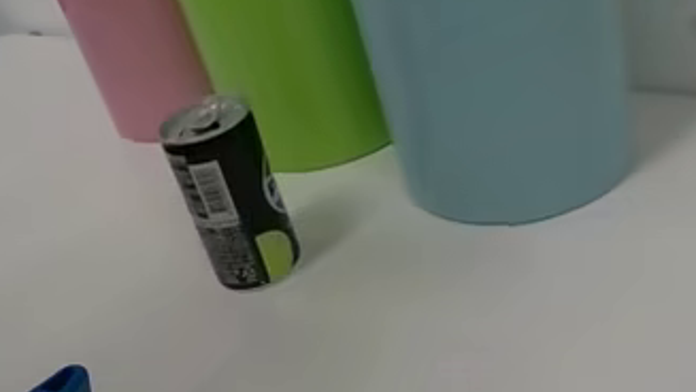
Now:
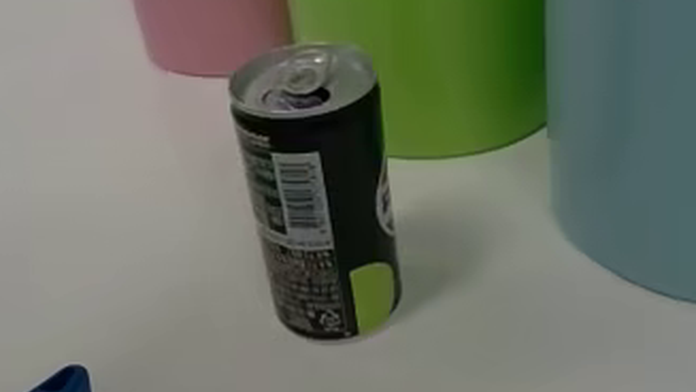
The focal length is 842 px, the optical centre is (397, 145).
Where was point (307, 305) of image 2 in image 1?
[232, 266]
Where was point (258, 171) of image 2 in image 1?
[184, 181]
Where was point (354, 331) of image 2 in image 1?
[266, 279]
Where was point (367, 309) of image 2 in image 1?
[273, 263]
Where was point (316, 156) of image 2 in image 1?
[215, 163]
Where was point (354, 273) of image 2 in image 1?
[258, 238]
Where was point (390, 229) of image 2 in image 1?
[280, 207]
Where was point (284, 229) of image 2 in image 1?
[206, 215]
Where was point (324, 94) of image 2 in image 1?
[216, 125]
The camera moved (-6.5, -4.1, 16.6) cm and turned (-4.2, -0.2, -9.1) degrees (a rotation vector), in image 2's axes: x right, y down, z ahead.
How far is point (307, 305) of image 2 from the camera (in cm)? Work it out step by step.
In image 1: (232, 266)
Lens distortion: small
With the camera's turn undone = (232, 266) rotated by (4.2, 0.2, 9.1) degrees = (224, 177)
Shift in y = 177 - 305 = -128 px
Pixels from centre = 177 - 145 = 32 px
Depth = (focal length × move down - pixels from centre × move ahead) / shift = (842 × (-4.1) - 32 × 16.6) / (-128) = (-3452.2 - 531.2) / (-128) = -3983.4 / (-128) = 31.1 cm
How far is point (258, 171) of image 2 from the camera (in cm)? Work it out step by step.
In image 1: (184, 181)
Lens distortion: small
With the camera's turn undone = (184, 181) rotated by (4.2, 0.2, 9.1) degrees = (189, 86)
Shift in y = 86 - 171 = -85 px
Pixels from centre = 86 - 145 = -59 px
Depth = (focal length × move down - pixels from centre × move ahead) / shift = (842 × (-4.1) - (-59) × 16.6) / (-85) = (-3452.2 - (-979.4)) / (-85) = -2472.8 / (-85) = 29.1 cm
